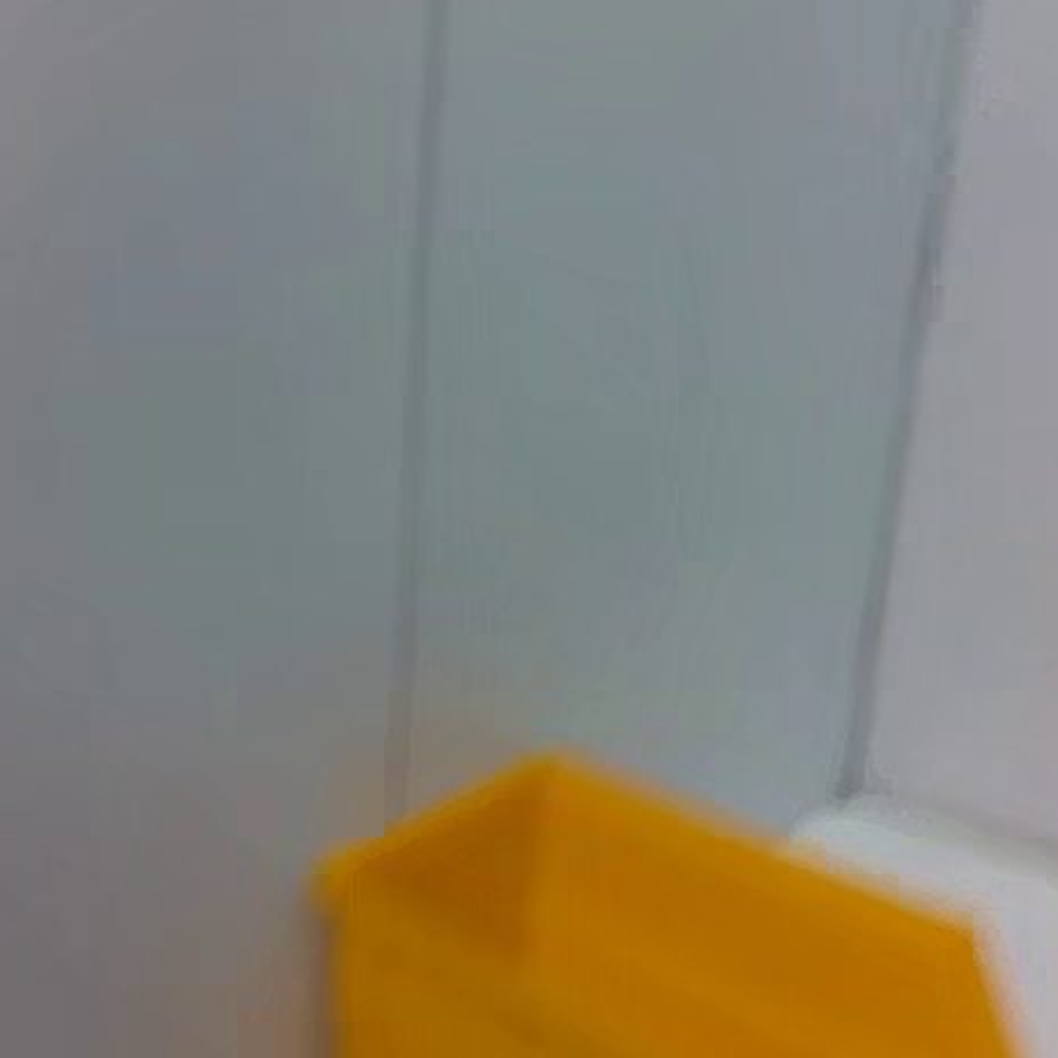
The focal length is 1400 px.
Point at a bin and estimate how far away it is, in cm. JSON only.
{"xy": [576, 914], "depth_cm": 58.0}
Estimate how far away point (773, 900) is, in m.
0.515
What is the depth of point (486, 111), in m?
0.501
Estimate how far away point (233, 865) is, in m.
0.487
